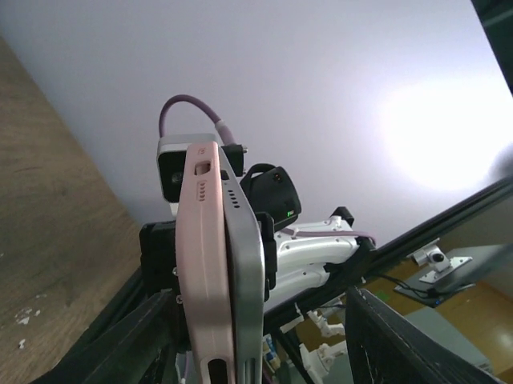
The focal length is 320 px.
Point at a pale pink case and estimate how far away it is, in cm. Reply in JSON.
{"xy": [202, 266], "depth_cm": 7.6}
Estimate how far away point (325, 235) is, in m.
0.456
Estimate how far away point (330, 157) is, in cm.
77.9
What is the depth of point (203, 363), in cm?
9.1
